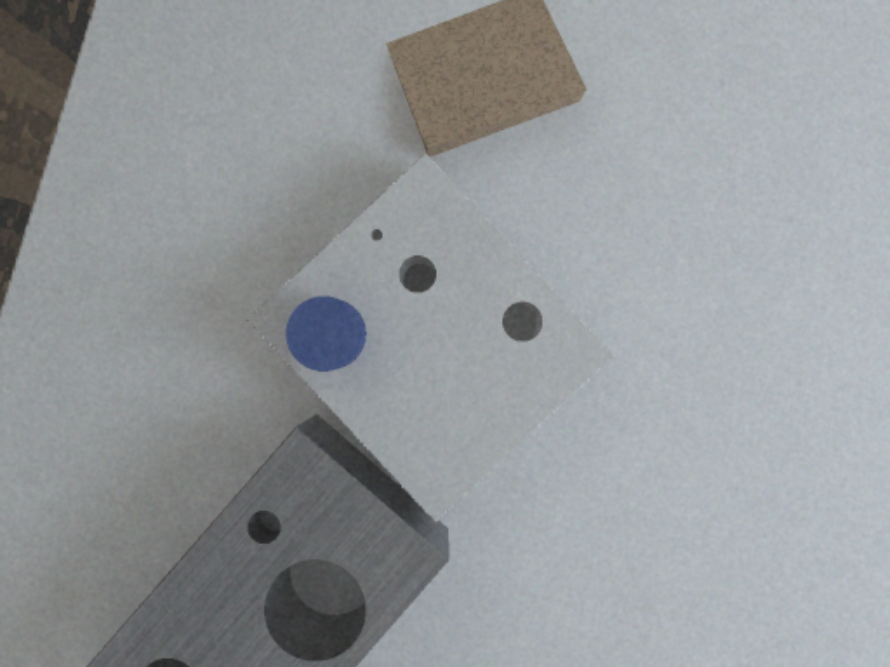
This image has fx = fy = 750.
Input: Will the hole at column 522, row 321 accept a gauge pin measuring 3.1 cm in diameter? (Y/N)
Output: N
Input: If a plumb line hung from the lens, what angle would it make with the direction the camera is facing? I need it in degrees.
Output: 0°
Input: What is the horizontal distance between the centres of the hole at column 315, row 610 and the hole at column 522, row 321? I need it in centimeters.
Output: 12.9 cm
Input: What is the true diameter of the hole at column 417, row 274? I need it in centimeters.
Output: 1.4 cm
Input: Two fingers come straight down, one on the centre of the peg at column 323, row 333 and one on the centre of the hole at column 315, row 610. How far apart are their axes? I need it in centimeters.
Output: 10.0 cm
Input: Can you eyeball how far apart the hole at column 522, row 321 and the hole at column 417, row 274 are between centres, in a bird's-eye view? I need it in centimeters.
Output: 4.4 cm
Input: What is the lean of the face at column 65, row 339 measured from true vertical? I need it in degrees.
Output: 90°
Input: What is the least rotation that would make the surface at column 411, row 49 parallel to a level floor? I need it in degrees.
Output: 17°
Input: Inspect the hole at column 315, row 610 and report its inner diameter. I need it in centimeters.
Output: 3.7 cm
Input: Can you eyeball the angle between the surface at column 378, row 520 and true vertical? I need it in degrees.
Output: 90°
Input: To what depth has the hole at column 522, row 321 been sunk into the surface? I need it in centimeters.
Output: 1.9 cm
